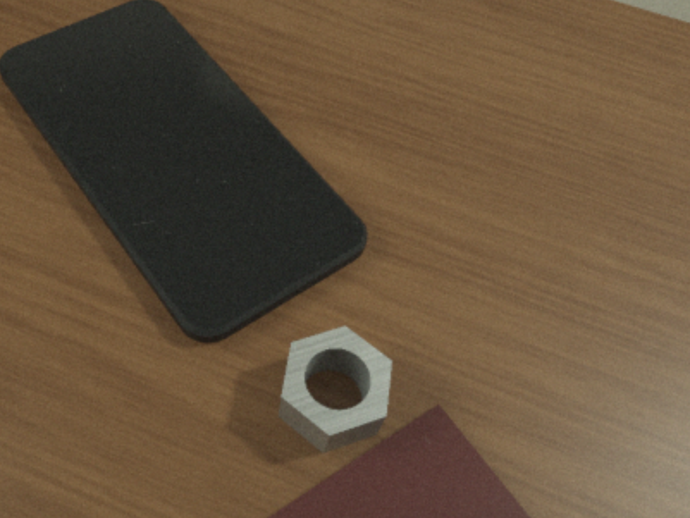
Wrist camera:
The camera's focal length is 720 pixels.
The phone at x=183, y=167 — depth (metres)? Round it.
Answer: About 0.27 metres
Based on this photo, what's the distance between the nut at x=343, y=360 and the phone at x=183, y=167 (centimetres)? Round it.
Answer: About 10 centimetres
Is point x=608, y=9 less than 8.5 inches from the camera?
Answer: Nope
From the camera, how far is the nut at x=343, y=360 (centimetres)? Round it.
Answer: About 23 centimetres
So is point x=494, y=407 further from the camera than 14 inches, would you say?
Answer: Nope
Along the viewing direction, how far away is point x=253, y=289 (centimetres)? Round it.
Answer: About 25 centimetres
